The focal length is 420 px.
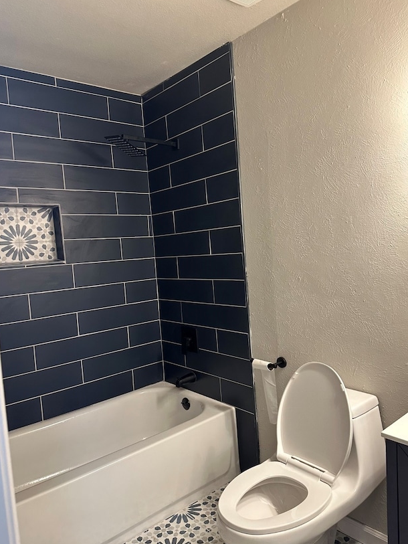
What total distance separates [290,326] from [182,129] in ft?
4.42

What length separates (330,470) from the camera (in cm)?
171

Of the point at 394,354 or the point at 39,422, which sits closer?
the point at 394,354

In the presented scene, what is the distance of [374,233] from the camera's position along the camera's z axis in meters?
1.71

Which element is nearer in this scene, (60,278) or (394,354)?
(394,354)

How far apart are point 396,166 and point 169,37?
1.30 meters

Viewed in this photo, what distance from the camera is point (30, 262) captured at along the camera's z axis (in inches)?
94.0

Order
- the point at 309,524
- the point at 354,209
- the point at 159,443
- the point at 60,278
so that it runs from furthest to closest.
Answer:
the point at 60,278
the point at 159,443
the point at 354,209
the point at 309,524

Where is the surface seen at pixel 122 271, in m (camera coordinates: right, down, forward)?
(-0.53, 0.00, 2.71)

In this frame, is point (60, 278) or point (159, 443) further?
point (60, 278)

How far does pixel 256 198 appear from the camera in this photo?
2167 mm

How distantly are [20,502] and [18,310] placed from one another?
1003mm

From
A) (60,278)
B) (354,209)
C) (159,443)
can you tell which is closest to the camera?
(354,209)

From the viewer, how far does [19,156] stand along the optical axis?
7.55ft

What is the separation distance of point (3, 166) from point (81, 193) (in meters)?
0.45

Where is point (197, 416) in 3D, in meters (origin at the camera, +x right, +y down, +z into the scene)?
(-0.04, 0.82, 2.34)

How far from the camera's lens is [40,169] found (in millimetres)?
2372

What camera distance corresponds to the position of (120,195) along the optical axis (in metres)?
2.70

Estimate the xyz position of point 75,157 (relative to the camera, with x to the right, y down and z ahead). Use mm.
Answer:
(-771, -688, 2507)

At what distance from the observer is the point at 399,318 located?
5.44 feet

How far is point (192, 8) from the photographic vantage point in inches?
73.1

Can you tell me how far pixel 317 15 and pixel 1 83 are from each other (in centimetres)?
165

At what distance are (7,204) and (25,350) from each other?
0.81 metres
